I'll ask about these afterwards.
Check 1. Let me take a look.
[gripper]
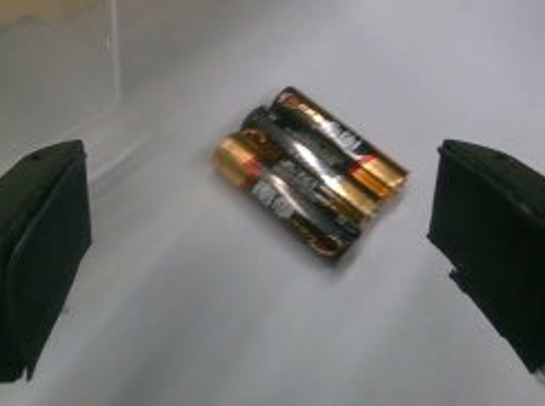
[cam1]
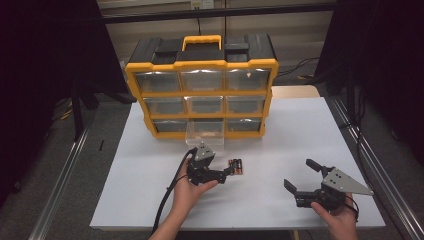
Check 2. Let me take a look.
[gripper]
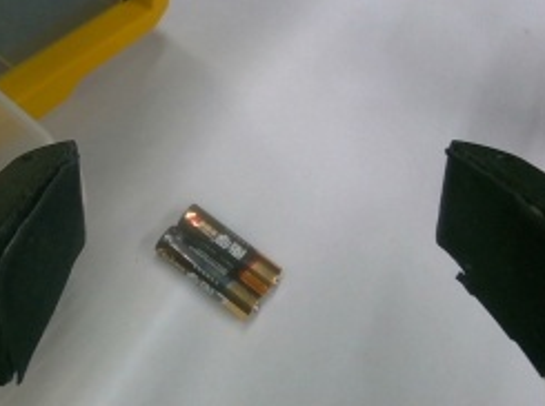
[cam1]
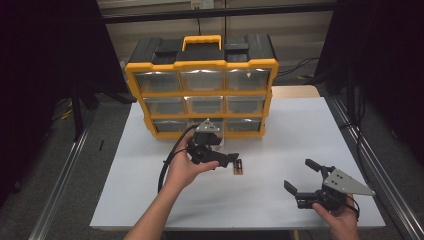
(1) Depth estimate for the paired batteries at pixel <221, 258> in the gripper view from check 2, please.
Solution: 20.6 centimetres.
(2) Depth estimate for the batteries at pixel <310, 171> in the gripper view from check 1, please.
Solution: 15.0 centimetres.
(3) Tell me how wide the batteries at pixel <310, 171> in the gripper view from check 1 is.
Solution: 5.0 centimetres.
